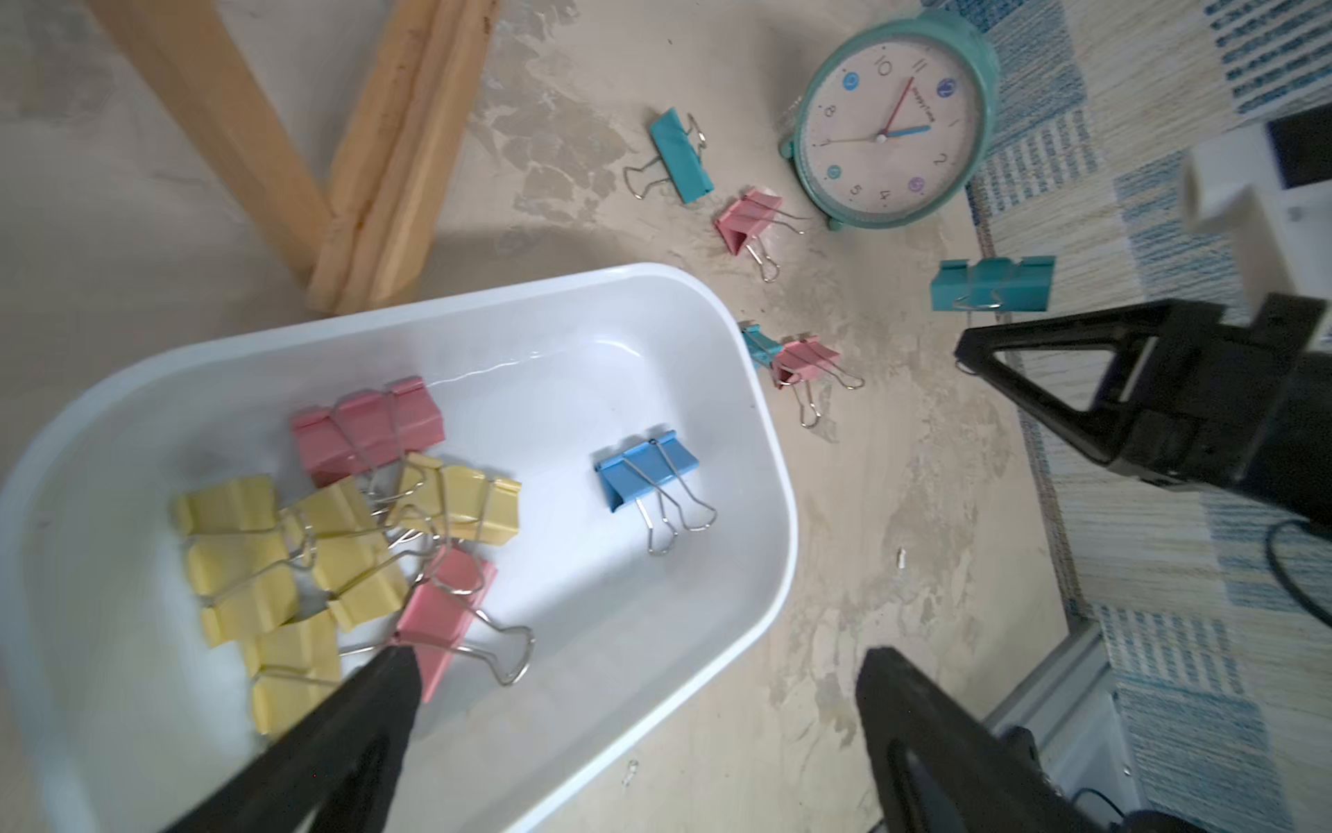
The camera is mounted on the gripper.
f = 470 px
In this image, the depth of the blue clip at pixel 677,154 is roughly 0.294 m.
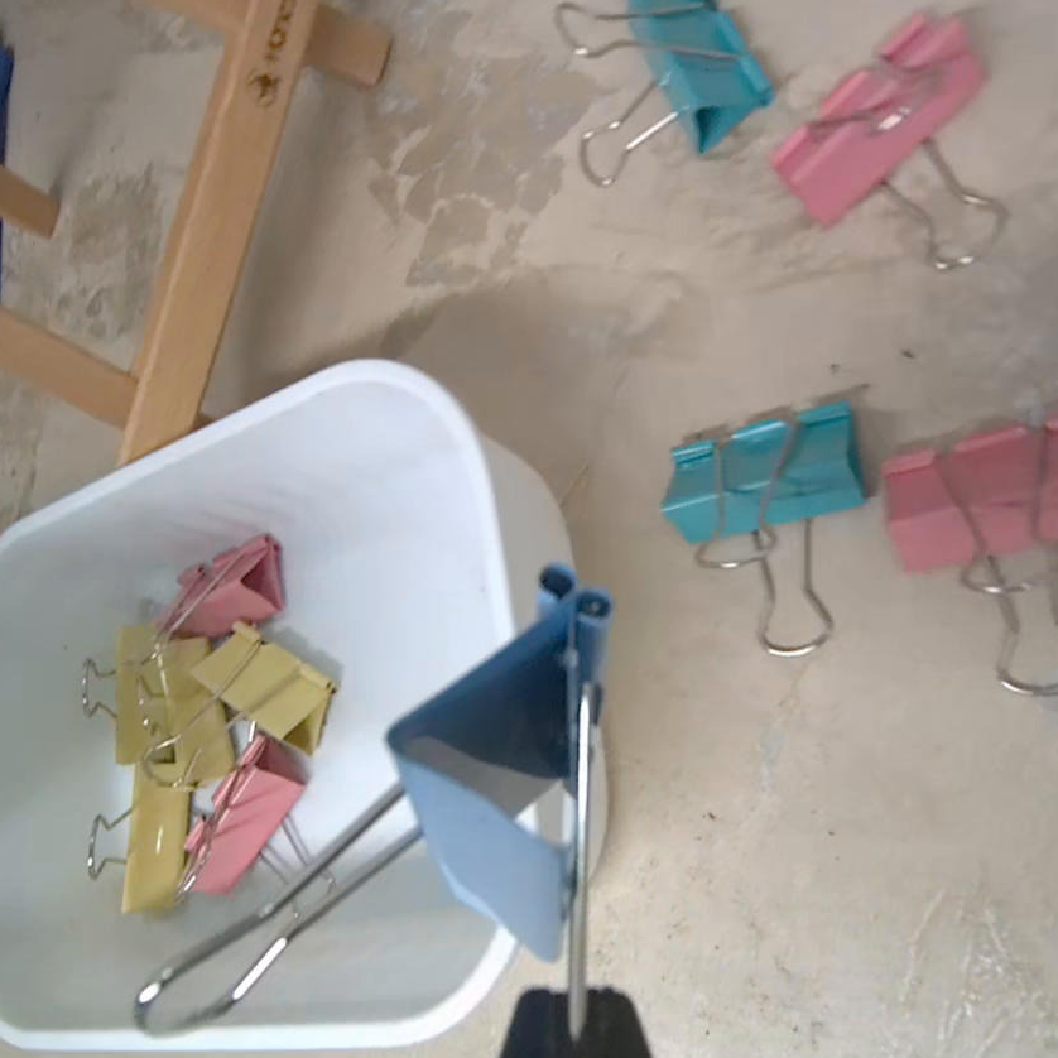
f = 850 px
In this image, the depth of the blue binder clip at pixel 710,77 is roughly 0.251 m.
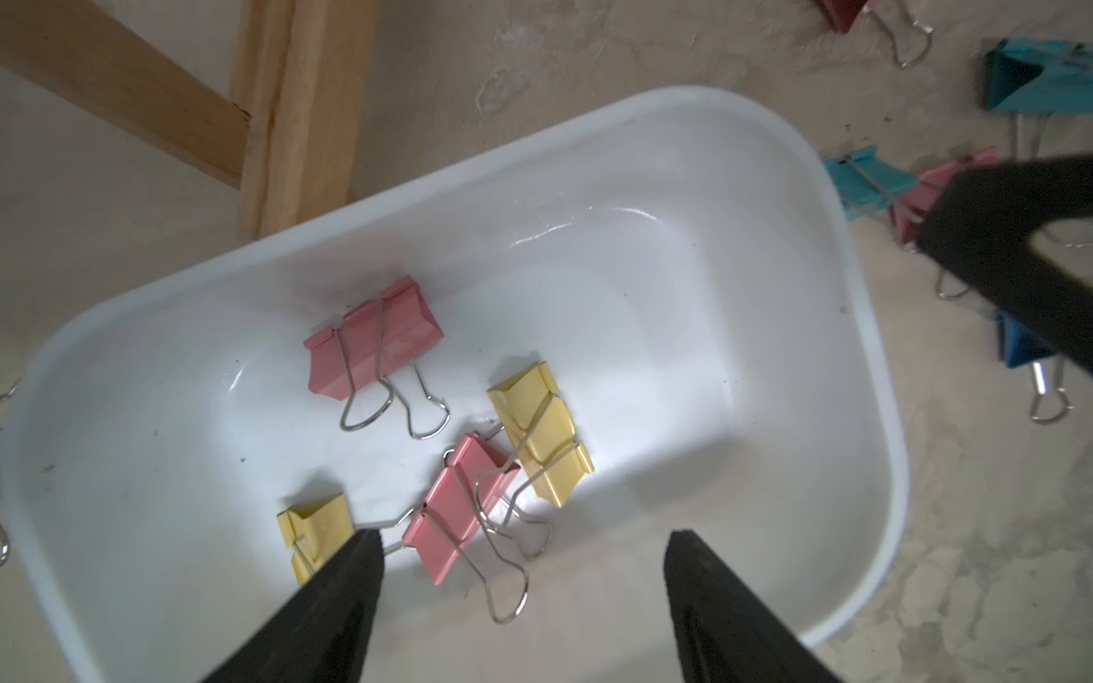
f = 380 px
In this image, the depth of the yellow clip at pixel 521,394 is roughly 0.154 m.
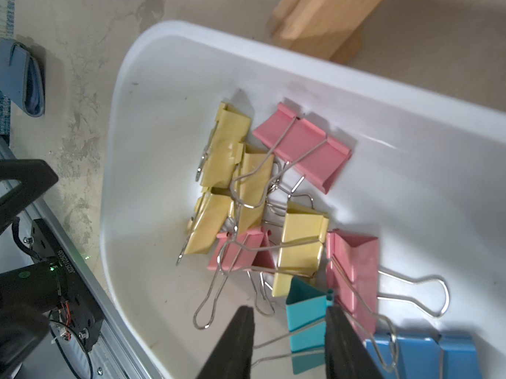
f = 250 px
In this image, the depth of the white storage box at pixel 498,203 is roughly 0.110 m.
